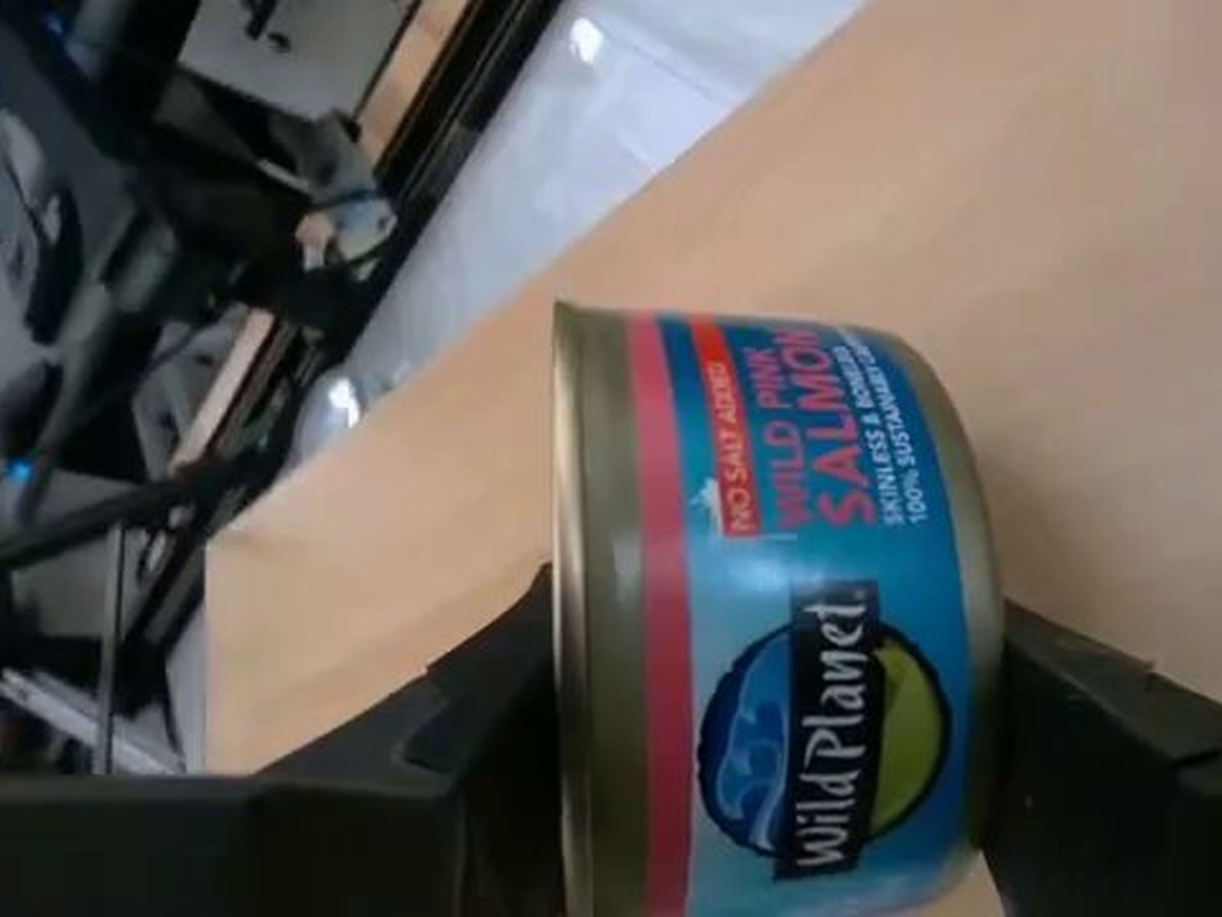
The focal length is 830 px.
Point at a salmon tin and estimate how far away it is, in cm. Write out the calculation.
Position in the image: (780, 561)
Edges: (553, 610), (1001, 610)
Apparent size = 1001 - 553 = 448 px
Actual size ≈ 4.3 cm
Distance from the camera = focal length · actual size / apparent size = 830 · 4.3 / 448 = 8.0 cm
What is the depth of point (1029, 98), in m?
0.150
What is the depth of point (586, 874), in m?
0.077
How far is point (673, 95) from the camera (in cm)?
43.1
